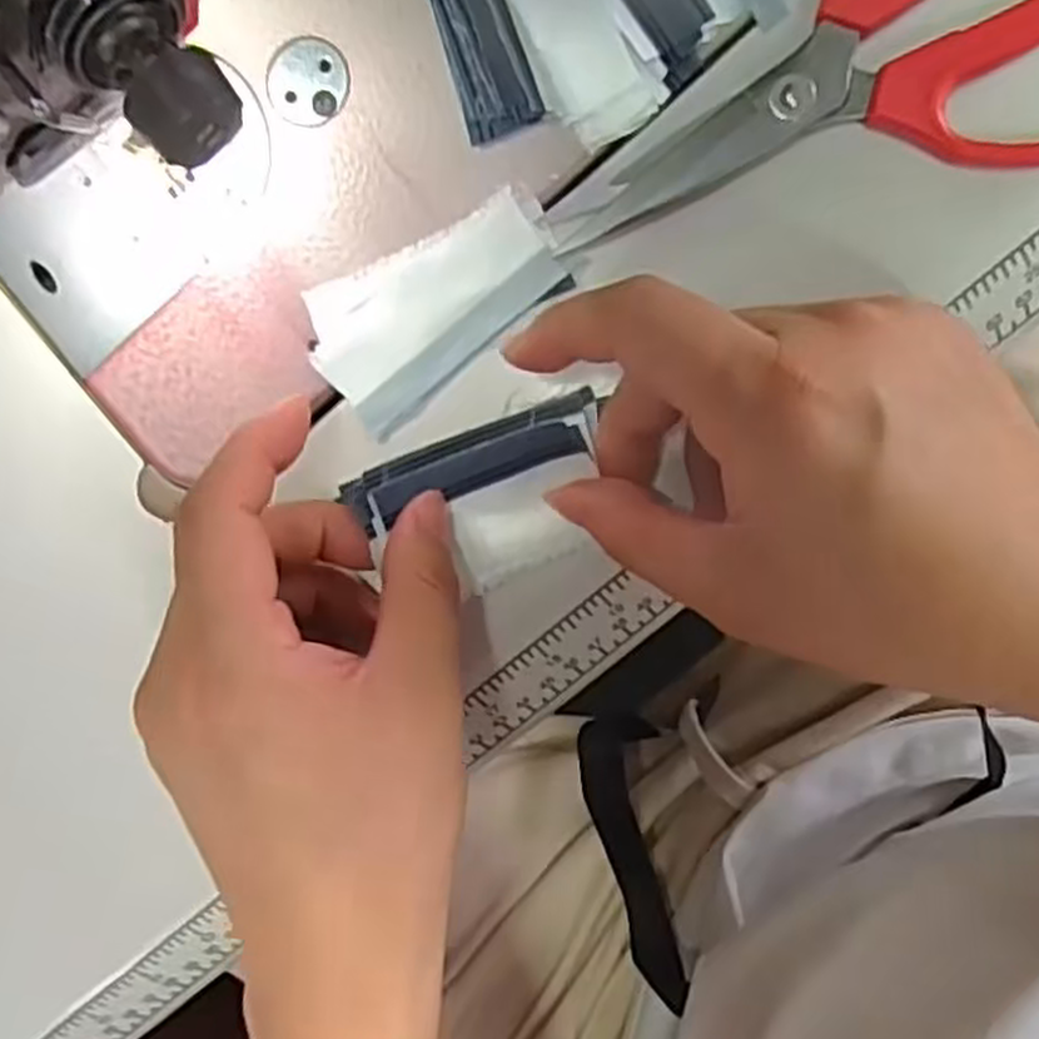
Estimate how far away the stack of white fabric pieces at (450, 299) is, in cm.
28.6
